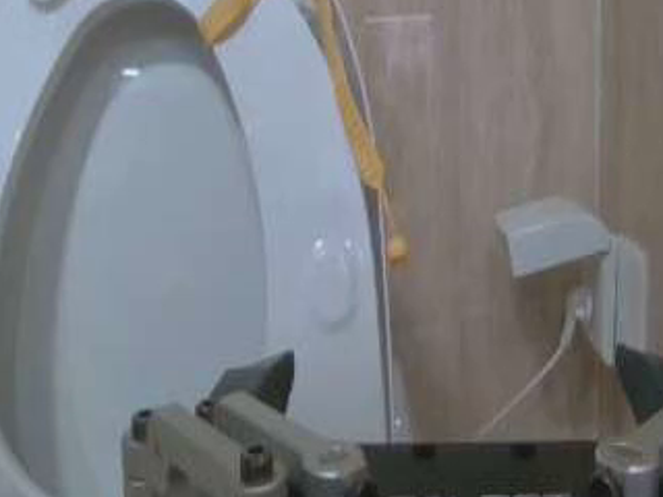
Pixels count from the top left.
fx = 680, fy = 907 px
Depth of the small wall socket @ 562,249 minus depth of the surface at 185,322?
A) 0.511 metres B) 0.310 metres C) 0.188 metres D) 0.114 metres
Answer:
D) 0.114 metres
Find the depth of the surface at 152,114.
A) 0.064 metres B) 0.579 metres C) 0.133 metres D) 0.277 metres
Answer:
B) 0.579 metres
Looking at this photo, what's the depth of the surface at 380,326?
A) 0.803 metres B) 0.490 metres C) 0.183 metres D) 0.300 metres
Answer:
B) 0.490 metres
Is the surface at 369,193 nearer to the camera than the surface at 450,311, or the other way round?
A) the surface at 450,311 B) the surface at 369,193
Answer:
B) the surface at 369,193
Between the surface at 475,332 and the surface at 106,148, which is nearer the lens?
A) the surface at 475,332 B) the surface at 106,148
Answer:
B) the surface at 106,148
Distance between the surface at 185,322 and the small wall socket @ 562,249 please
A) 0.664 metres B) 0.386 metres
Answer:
B) 0.386 metres
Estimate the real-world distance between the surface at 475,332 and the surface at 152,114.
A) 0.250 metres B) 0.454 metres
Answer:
B) 0.454 metres
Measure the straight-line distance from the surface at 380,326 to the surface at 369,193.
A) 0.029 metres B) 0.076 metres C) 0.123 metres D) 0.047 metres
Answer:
B) 0.076 metres
